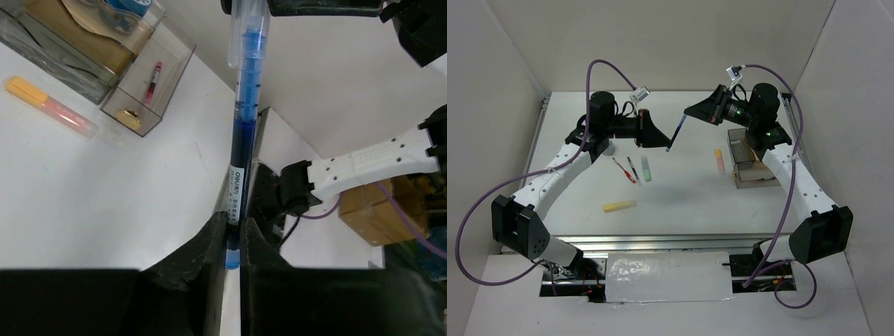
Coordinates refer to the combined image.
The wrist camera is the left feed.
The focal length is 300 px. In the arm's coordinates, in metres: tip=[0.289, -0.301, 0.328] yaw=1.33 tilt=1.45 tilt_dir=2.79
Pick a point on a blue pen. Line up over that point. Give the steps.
Blue pen: at (247, 115)
Going straight down, the gripper lands at: (65, 298)
Offset right in the picture: about -0.027 m, ignoring height (the point only appears right of the landing spot because of the viewpoint)
Offset up in the picture: about 0.025 m
Picture right, in the arm's axes = (cos(yaw), sin(yaw)) = (cos(1.33), sin(1.33)) = (0.238, 0.971)
Picture up, in the arm's axes = (-sin(yaw), cos(yaw)) = (-0.971, 0.238)
Move = offset right * picture right + offset up * picture up = -0.027 * (0.238, 0.971) + 0.025 * (-0.971, 0.238) = (-0.031, -0.020) m
Target = tip + move = (0.289, -0.301) + (-0.031, -0.020) = (0.258, -0.321) m
Distance to move = sqrt((-0.031)^2 + (-0.020)^2) = 0.037 m
Lined up to begin with (within 0.02 m)? 0.037 >= 0.02, so no
